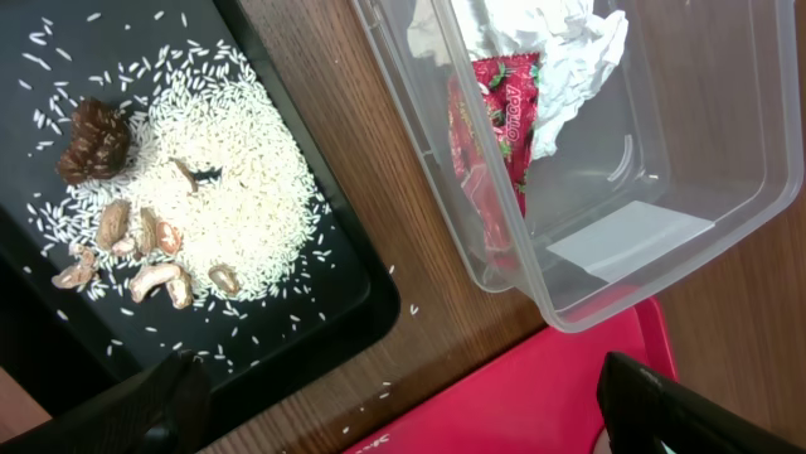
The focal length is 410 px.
Prompt: How far ahead of the fingertips, along the gripper's axis, is the black tray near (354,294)? Use a full sentence.
Response: Ignoring sideways offset, the black tray is ahead of the fingertips along the approach axis by 162mm.

Prompt: teleop check: sideways distance from claw to the red wrapper near (505,73)? Use a full sentence.
Response: Compared with the fingertips, the red wrapper near (505,73) sits off to the side by 63mm to the right.

Prompt: Operator question: is the black tray on the right of the gripper? (Y/N)
Response: N

Prompt: Would the gripper still be short of the red wrapper near (505,73) after advancing 300mm in the direction it points? (Y/N)
Response: N

